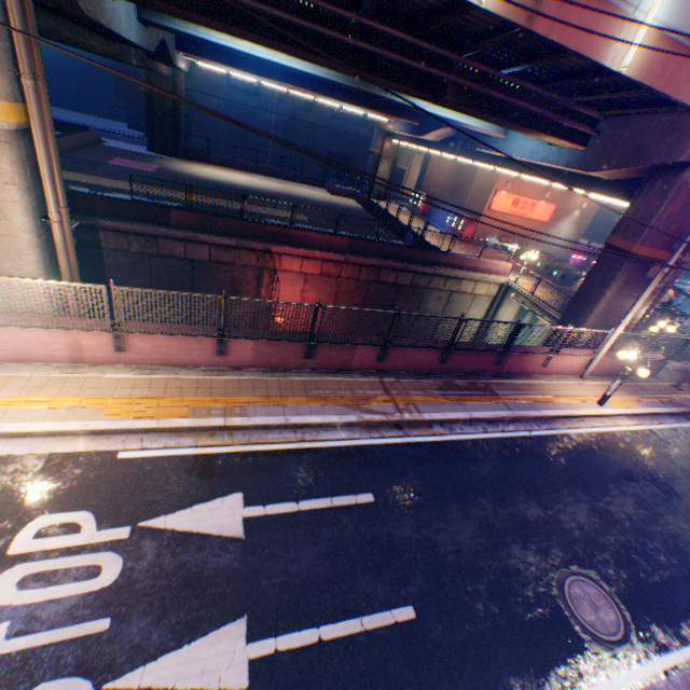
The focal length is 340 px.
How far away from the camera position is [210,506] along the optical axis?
6453 millimetres

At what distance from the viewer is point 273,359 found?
9.77m

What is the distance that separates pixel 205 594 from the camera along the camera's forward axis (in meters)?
5.30

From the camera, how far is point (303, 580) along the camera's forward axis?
577cm

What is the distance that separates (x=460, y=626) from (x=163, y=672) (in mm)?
4498

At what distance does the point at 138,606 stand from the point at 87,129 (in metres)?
37.8

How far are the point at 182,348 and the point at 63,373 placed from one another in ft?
8.48

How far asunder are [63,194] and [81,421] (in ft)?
18.4

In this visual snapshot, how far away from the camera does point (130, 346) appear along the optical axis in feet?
27.7

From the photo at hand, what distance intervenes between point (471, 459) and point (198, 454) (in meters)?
6.69

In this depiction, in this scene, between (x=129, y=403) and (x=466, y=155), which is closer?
(x=129, y=403)

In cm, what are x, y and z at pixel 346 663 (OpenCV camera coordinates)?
(2, 462, 501)

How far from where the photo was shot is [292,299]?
20641 mm

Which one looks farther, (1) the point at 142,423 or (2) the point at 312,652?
(1) the point at 142,423

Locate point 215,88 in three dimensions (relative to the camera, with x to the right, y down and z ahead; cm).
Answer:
(-1486, -2929, 3947)

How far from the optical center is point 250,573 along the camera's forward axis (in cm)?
569

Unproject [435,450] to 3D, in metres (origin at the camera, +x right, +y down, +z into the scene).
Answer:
(2.36, 2.75, 9.04)

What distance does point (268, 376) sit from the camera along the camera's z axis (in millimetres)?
9617

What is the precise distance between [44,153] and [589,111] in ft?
58.6

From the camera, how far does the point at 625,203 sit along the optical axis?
584 inches

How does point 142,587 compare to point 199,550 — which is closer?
point 142,587

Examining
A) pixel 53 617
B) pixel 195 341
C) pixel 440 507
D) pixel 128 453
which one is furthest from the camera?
pixel 195 341

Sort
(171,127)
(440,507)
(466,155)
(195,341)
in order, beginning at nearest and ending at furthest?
(440,507)
(195,341)
(466,155)
(171,127)
